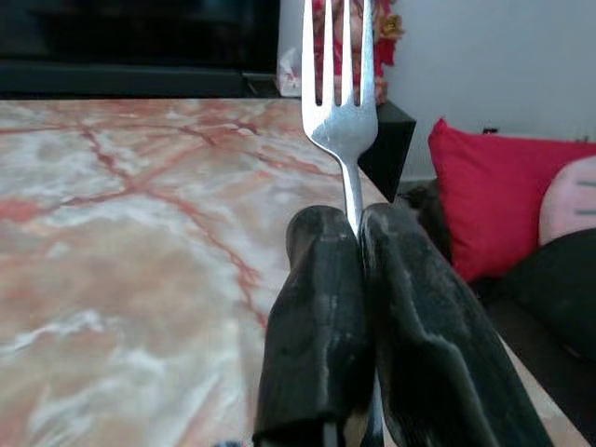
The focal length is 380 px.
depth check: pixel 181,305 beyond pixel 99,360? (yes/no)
Yes.
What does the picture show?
A black gripper holds a metal fork upright beside a table, with a red cushion on a dark seat and a dark screen in the background.
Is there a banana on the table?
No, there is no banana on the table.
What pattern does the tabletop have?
Marble-like with reddish veins
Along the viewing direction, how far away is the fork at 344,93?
4.8 inches.
